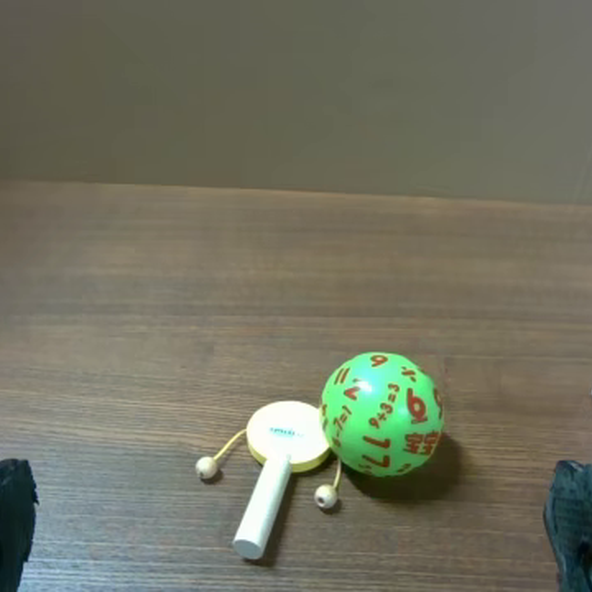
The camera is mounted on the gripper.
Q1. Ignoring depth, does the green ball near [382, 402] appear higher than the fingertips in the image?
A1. yes

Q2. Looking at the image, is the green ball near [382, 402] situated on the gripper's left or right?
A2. right

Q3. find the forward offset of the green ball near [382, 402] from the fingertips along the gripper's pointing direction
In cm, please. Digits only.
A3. 14.2

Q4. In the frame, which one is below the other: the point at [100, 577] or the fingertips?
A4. the point at [100, 577]

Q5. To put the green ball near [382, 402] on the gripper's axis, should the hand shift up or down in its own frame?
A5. down

